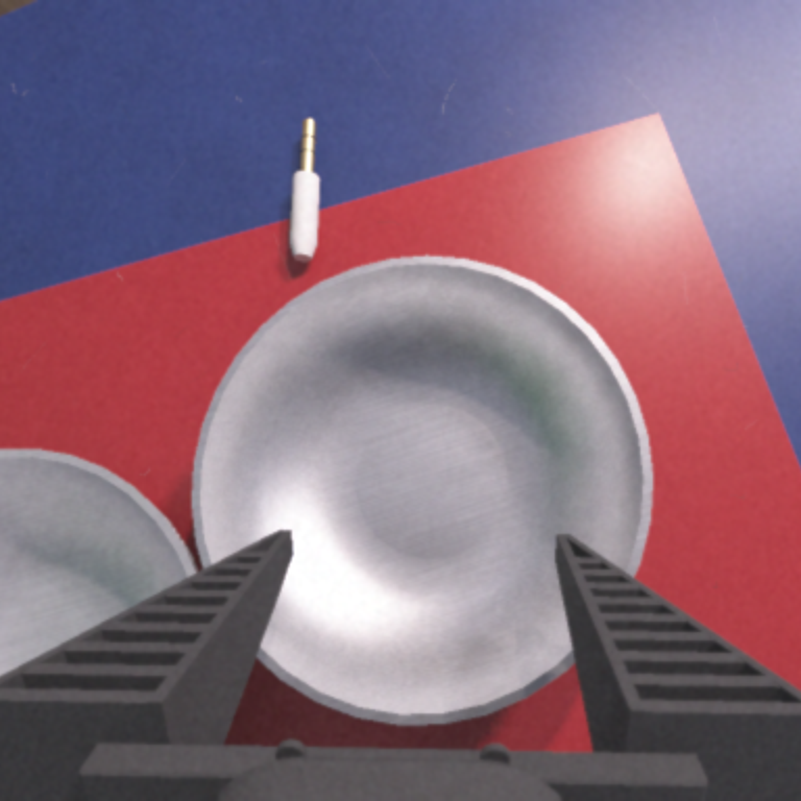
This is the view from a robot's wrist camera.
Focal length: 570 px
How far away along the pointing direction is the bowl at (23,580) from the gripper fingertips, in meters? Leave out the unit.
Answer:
0.045
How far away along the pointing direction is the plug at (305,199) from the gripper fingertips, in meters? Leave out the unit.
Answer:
0.115
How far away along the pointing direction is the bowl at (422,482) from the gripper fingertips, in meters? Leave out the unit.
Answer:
0.053
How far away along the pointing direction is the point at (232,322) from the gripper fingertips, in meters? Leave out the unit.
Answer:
0.100
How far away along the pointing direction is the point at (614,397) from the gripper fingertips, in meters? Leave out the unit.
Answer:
0.035
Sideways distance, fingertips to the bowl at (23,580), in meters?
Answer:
0.169 left
